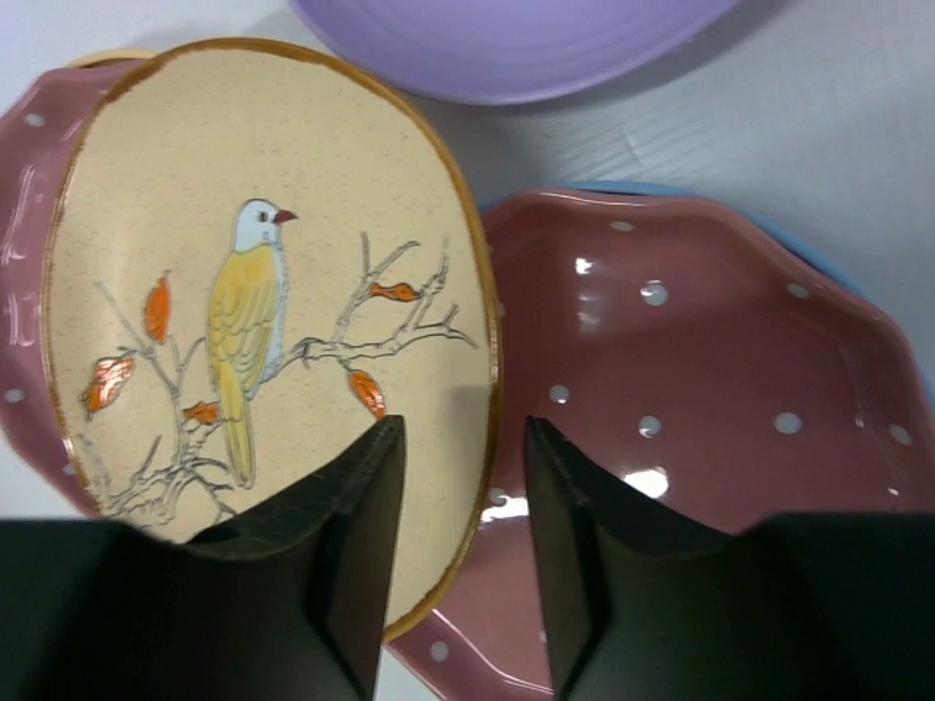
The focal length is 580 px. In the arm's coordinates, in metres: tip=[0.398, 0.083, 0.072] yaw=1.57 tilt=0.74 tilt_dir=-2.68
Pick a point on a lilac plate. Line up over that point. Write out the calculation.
Lilac plate: at (512, 37)
Going straight down, the gripper lands at: (476, 417)
Offset right in the picture ≈ -0.006 m, after correcting for the viewing angle (in raw pixels, the point is right of the landing spot)
Offset up in the picture ≈ 0.110 m
Picture right, in the arm's axes = (cos(yaw), sin(yaw)) = (cos(1.57), sin(1.57)) = (0.001, 1.000)
Picture up, in the arm's axes = (-sin(yaw), cos(yaw)) = (-1.000, 0.001)
Move = offset right × picture right + offset up × picture up = -0.006 × (0.001, 1.000) + 0.110 × (-1.000, 0.001) = (-0.110, -0.006) m
Target = tip + move = (0.398, 0.083) + (-0.110, -0.006) = (0.288, 0.077) m
Length of the move = √((-0.110)² + (-0.006)²) = 0.110 m
Lined up already (within 0.02 m)? 0.110 ≥ 0.02, so no
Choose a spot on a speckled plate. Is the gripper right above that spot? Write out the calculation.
Speckled plate: at (701, 409)
Going straight down, the gripper lands at: (476, 417)
Offset right in the picture ≈ 0.057 m
Offset up in the picture ≈ -0.003 m
Picture right, in the arm's axes = (cos(yaw), sin(yaw)) = (cos(1.57), sin(1.57)) = (0.001, 1.000)
Picture up, in the arm's axes = (-sin(yaw), cos(yaw)) = (-1.000, 0.001)
Move = offset right × picture right + offset up × picture up = 0.057 × (0.001, 1.000) + (-0.003) × (-1.000, 0.001) = (0.003, 0.057) m
Target = tip + move = (0.398, 0.083) + (0.003, 0.057) = (0.401, 0.140) m
Length of the move = √(0.003² + 0.057²) = 0.057 m
Lined up (within 0.02 m)? 0.057 ≥ 0.02, so no
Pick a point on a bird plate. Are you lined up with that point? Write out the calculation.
Bird plate: at (263, 292)
Going straight down, the gripper lands at: (476, 417)
Offset right in the picture ≈ -0.082 m
Offset up in the picture ≈ 0.031 m
Picture right, in the arm's axes = (cos(yaw), sin(yaw)) = (cos(1.57), sin(1.57)) = (0.001, 1.000)
Picture up, in the arm's axes = (-sin(yaw), cos(yaw)) = (-1.000, 0.001)
Move = offset right × picture right + offset up × picture up = -0.082 × (0.001, 1.000) + 0.031 × (-1.000, 0.001) = (-0.031, -0.082) m
Target = tip + move = (0.398, 0.083) + (-0.031, -0.082) = (0.367, 0.001) m
Length of the move = √((-0.031)² + (-0.082)²) = 0.088 m
Lined up (within 0.02 m)? 0.088 ≥ 0.02, so no
